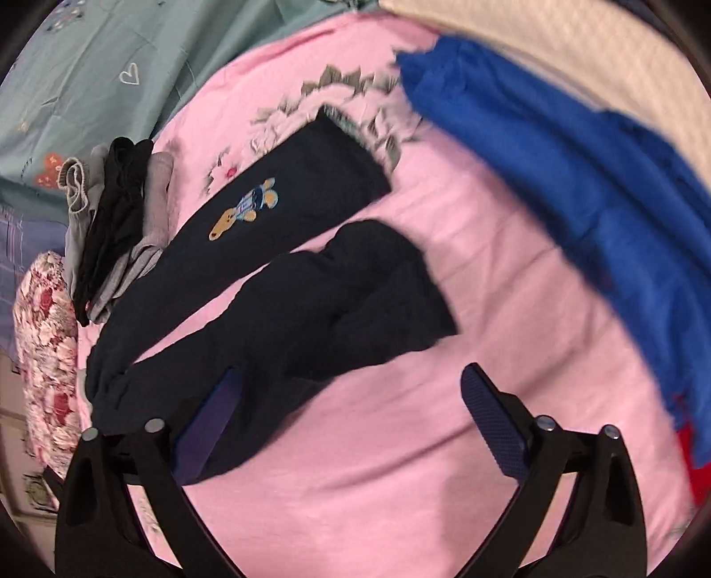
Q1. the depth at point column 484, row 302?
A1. Maybe 15.5 centimetres.

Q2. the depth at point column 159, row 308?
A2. Maybe 24.5 centimetres.

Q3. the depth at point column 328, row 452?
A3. Maybe 15.8 centimetres.

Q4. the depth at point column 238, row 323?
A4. Maybe 19.1 centimetres.

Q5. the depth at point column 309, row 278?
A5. Maybe 17.6 centimetres.

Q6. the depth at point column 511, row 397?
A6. Maybe 7.9 centimetres.

